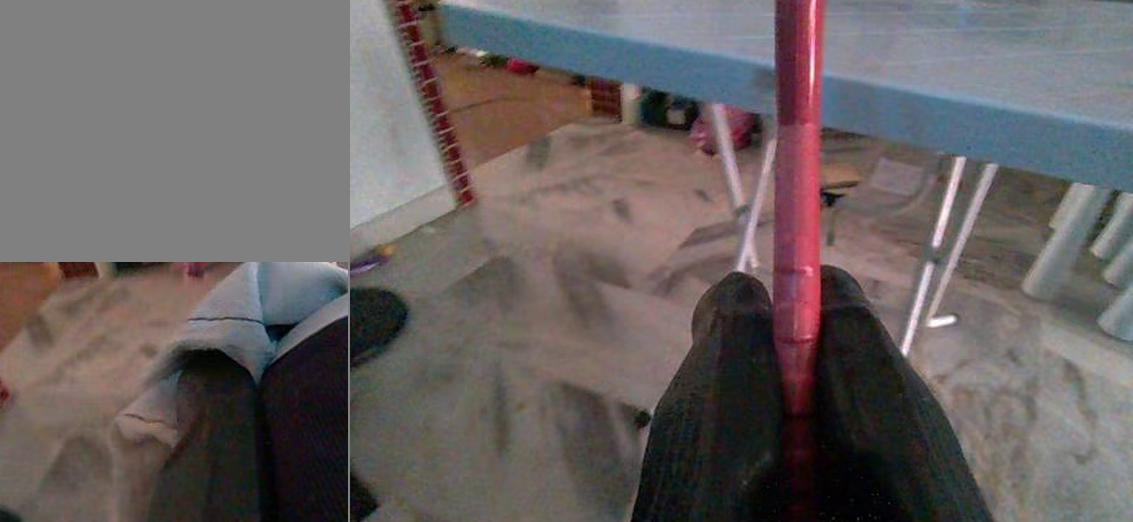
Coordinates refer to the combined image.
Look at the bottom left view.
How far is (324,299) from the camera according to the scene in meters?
0.084

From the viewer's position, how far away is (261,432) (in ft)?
0.224

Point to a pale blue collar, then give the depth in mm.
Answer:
[271,299], 87 mm

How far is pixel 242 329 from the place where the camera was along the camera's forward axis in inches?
3.23

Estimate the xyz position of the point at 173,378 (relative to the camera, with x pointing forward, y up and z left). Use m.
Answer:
(0.089, 0.003, 0.000)

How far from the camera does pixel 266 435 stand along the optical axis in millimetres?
68

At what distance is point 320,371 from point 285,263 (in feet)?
0.099

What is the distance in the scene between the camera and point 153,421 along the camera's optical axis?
0.093 m

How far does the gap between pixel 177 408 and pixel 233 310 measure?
0.068ft

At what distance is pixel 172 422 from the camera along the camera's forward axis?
89 millimetres

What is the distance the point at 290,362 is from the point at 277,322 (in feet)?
0.046

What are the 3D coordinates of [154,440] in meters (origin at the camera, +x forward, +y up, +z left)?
(0.092, -0.009, 0.003)

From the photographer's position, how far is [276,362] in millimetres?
77

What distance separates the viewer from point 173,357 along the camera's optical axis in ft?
0.292
